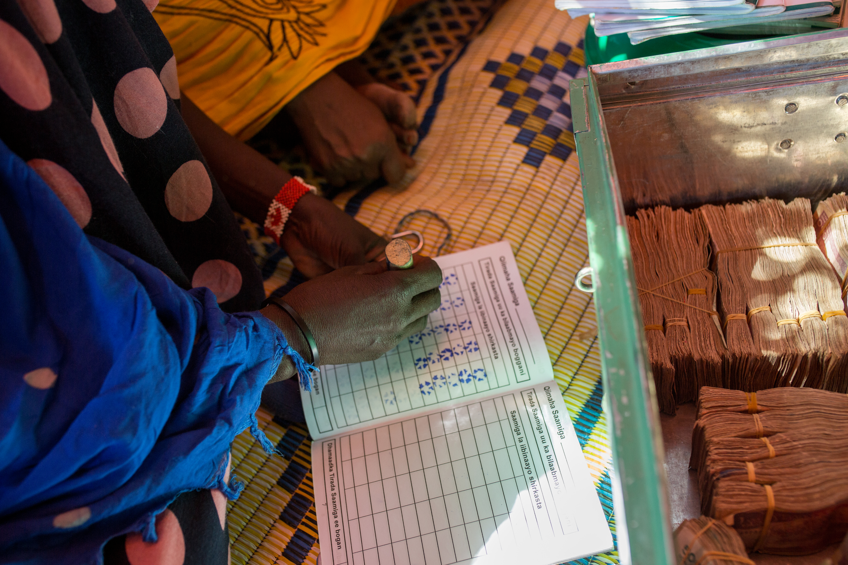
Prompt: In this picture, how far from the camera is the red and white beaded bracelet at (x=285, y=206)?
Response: approximately 59.4 cm

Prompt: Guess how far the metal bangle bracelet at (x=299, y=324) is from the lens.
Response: approximately 48.6 cm

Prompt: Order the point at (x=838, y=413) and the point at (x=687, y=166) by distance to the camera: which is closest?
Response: the point at (x=838, y=413)

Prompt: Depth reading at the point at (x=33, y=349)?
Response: approximately 38.6 cm

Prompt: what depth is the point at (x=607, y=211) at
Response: approximately 38.3 cm

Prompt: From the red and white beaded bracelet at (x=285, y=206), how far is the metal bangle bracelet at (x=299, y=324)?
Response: approximately 13.7 cm

